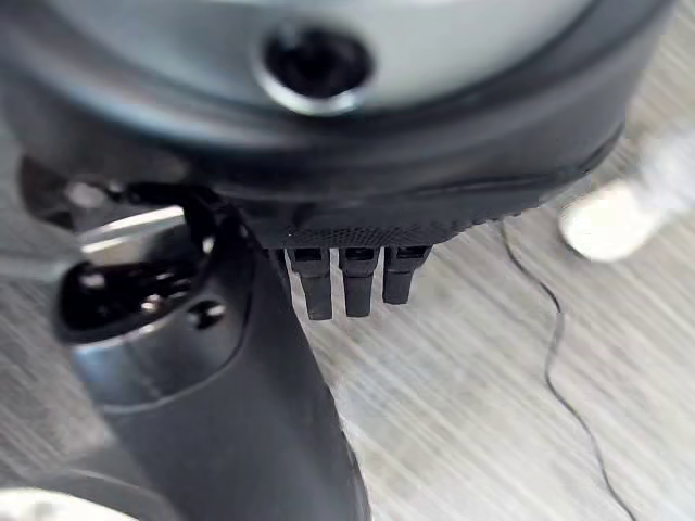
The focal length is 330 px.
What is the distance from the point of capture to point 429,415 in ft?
1.966

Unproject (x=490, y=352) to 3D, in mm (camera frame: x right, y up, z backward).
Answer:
(261, -146, -596)

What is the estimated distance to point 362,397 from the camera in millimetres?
598

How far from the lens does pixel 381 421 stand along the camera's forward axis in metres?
0.599

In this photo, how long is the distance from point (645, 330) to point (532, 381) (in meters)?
0.227

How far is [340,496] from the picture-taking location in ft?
0.216

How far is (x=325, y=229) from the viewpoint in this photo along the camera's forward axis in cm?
6.8

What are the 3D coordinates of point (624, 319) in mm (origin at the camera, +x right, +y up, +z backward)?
(506, -87, -597)

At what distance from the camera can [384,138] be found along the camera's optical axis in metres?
0.050

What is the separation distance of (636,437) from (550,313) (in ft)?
0.936

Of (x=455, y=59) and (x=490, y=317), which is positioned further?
(x=490, y=317)

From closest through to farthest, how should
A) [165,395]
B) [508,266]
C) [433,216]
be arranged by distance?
[165,395] → [433,216] → [508,266]

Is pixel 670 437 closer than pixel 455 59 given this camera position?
No

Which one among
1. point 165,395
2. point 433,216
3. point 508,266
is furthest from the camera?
point 508,266

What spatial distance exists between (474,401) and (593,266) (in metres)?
0.326

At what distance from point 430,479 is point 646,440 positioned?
1.332 feet

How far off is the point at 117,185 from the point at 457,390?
25.31 inches

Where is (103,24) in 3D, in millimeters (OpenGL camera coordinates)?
(-31, 31, -41)

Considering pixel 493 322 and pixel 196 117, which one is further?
pixel 493 322

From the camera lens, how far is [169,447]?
0.041m

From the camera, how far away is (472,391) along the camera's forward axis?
1.962 feet

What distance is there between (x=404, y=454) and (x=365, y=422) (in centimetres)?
9.1

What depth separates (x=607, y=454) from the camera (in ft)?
1.960
